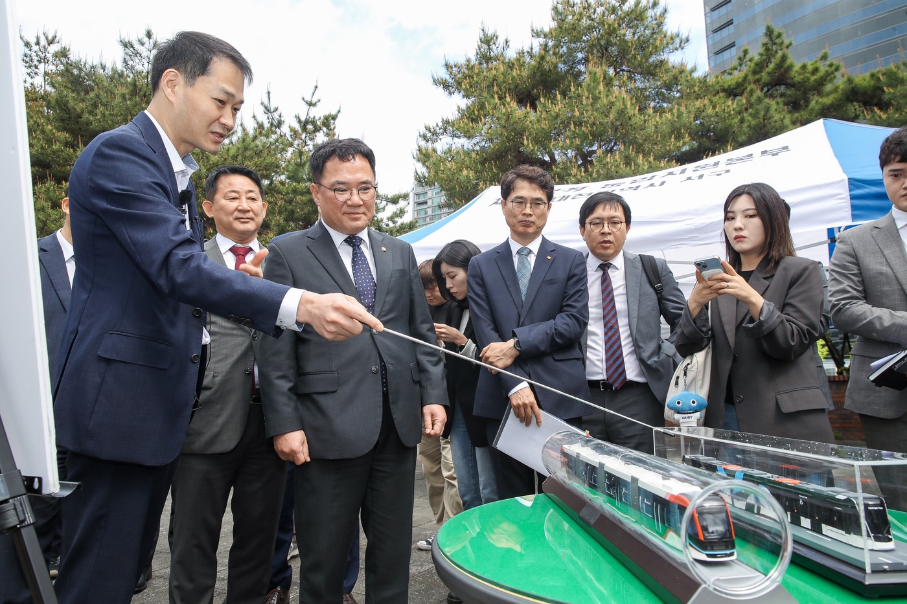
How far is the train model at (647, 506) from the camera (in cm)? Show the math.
Edge pixels: (563, 444), (736, 557)
True size: about 39.1 cm
Size in pixels = sqrt((736 - 563)^2 + (557 - 444)^2) = 207 px
Focal length: about 580 px
Depth = focal length * true size / size in pixels = 580 * 39.1 / 207 = 109.6 cm
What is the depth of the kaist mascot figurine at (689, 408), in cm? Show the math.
Edge pixels: (665, 404), (707, 404)
True size: about 14.6 cm
Size in pixels = 707 - 665 = 42 px
Depth = focal length * true size / size in pixels = 580 * 14.6 / 42 = 201.6 cm
